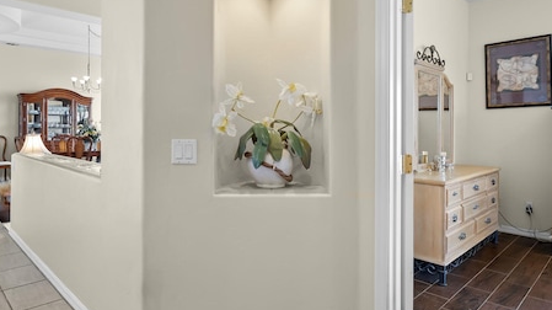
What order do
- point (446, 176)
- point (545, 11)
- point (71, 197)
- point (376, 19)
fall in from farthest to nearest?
point (545, 11), point (446, 176), point (71, 197), point (376, 19)

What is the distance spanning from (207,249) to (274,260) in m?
0.30

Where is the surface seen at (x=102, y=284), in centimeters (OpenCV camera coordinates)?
(-94, 70, 206)

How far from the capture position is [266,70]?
6.60 ft

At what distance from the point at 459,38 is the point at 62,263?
14.5 ft

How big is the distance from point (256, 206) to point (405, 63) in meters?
0.88

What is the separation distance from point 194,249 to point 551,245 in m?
3.88

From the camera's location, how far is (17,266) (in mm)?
3086

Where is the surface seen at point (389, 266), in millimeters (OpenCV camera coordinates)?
(462, 455, 1623)

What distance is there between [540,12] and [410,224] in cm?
368

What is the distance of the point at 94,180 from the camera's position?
208 cm

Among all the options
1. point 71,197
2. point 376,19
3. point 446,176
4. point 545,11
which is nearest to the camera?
point 376,19

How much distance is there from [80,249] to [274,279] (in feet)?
4.31

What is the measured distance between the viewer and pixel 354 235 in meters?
1.70

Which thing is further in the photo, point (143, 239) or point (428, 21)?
point (428, 21)

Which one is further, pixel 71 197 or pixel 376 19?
pixel 71 197

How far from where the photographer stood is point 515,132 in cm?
425

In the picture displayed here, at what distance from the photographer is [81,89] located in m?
8.16

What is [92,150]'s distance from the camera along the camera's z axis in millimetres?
6885

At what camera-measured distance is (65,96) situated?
7.77 m

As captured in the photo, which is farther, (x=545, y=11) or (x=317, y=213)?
(x=545, y=11)

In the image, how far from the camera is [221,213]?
1680mm

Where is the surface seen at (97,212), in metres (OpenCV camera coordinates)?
(-0.97, 0.31, 2.05)
